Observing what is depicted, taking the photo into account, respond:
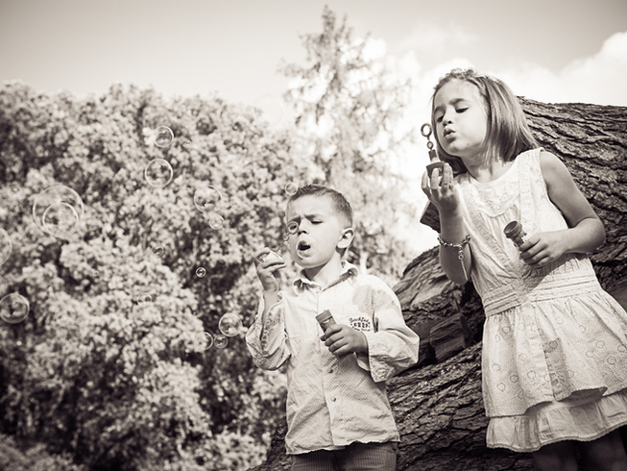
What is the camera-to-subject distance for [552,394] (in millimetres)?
1932

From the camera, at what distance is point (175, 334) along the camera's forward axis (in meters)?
9.78

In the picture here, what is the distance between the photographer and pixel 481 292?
230 centimetres

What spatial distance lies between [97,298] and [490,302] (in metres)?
8.81

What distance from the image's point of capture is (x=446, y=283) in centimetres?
392

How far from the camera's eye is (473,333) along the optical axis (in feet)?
11.6

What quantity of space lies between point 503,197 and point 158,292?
28.0 feet

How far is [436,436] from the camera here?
287 centimetres

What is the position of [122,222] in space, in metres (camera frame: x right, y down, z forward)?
(-3.48, -0.24, 10.56)

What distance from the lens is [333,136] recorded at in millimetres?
12609

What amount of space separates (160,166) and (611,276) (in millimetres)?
4133

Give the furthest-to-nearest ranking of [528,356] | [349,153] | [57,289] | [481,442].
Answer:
[349,153] → [57,289] → [481,442] → [528,356]

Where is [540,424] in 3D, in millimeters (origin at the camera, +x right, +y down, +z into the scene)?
(753, 627, 1922)

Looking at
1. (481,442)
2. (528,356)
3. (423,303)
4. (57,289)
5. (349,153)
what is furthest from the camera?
(349,153)

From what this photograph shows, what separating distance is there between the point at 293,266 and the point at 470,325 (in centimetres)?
696

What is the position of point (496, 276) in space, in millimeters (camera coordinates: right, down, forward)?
(696, 155, 2195)

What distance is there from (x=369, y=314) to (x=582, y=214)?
0.91 meters

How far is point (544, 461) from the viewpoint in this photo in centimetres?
195

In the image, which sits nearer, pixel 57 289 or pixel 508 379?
pixel 508 379

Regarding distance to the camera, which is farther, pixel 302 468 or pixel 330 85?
pixel 330 85

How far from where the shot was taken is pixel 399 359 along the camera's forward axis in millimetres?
2232

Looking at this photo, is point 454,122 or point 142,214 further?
point 142,214

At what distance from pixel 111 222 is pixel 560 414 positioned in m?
9.82
